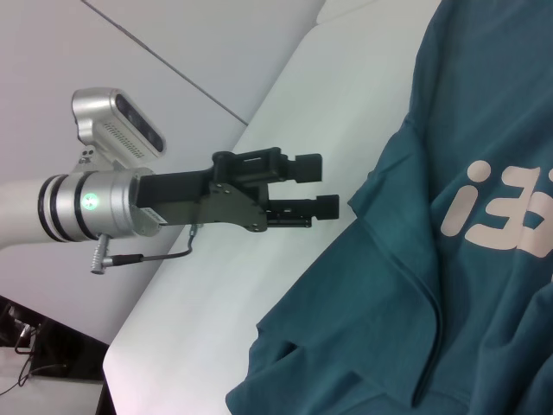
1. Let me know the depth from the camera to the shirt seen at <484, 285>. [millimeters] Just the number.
293
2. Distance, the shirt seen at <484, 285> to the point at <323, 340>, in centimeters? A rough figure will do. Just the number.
11
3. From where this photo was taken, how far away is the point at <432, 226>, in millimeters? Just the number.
342
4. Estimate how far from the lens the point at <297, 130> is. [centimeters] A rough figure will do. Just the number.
66
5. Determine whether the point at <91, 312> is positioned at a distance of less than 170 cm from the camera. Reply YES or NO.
YES
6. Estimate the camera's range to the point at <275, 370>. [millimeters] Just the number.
369
